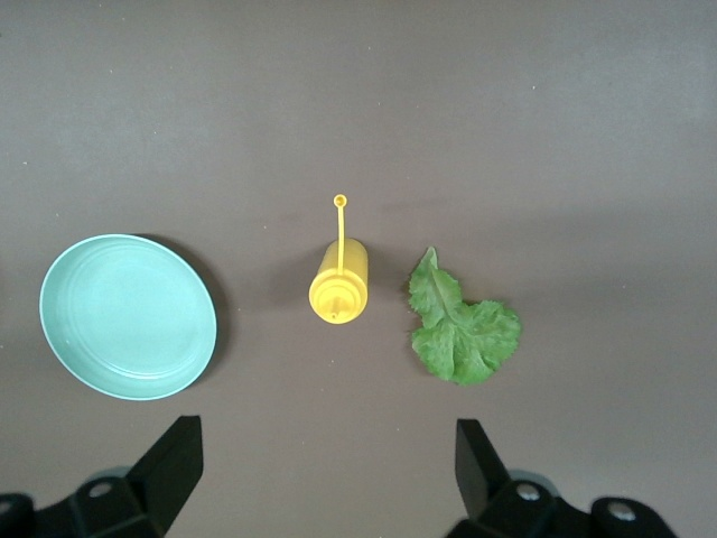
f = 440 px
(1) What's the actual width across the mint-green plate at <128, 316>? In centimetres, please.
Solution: 19.7 cm
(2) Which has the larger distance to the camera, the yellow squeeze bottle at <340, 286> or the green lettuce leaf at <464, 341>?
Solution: The green lettuce leaf
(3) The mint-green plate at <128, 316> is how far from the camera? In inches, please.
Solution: 19.7 in
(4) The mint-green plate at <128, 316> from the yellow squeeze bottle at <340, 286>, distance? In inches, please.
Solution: 12.0 in
